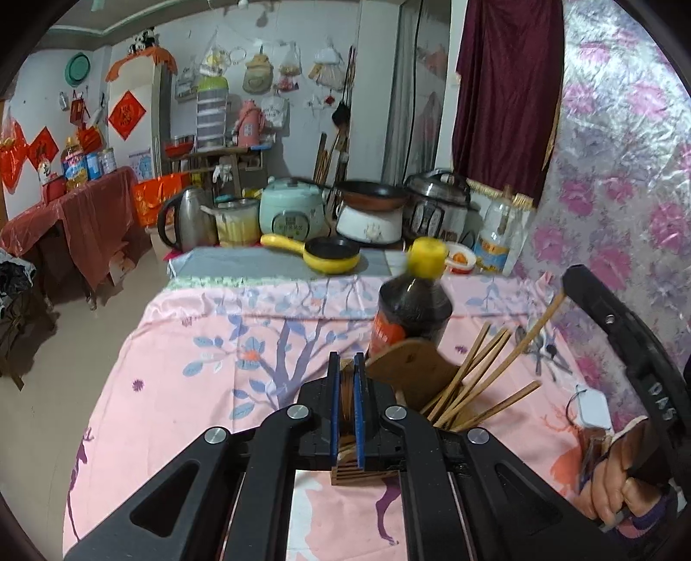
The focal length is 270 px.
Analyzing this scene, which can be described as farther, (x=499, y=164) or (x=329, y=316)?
(x=499, y=164)

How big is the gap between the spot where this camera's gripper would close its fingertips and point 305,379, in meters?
0.297

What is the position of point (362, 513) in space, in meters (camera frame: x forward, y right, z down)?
(0.239, 0.019, 0.265)

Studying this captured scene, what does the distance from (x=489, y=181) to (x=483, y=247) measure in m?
0.299

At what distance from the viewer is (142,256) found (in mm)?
1665

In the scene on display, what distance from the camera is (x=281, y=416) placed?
76 millimetres

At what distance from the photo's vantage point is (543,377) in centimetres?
41.5

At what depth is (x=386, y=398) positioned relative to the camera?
0.087 metres

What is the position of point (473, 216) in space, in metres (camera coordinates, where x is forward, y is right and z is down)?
(0.888, 0.474, -0.289)

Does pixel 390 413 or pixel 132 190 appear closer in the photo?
pixel 390 413

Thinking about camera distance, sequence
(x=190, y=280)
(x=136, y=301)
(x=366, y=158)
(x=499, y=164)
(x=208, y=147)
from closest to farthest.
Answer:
(x=190, y=280) < (x=499, y=164) < (x=136, y=301) < (x=208, y=147) < (x=366, y=158)

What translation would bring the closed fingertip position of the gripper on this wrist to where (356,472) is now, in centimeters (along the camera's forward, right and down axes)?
(11.7, 1.2, 16.5)

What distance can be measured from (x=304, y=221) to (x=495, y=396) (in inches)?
26.89

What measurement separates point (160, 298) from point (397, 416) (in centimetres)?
62.7

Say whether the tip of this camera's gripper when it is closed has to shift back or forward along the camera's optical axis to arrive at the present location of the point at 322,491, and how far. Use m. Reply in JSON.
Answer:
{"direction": "forward", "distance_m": 0.130}

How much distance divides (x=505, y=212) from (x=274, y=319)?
0.724m

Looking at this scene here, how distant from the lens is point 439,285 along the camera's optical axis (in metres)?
0.240

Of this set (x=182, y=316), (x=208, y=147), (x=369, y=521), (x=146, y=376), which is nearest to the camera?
(x=369, y=521)

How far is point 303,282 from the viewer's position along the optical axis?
60.1 cm

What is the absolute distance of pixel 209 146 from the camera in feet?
5.139

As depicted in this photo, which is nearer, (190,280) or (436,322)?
(436,322)

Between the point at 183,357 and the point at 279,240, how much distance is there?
43.3cm

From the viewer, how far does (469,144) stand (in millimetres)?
846

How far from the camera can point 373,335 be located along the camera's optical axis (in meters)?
0.269

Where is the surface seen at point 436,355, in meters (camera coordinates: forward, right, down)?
(0.235, 0.084, 0.058)

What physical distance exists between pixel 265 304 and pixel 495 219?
70.4 centimetres

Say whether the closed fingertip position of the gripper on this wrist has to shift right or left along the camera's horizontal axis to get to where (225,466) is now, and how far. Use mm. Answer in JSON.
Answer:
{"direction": "left", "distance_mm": 33}
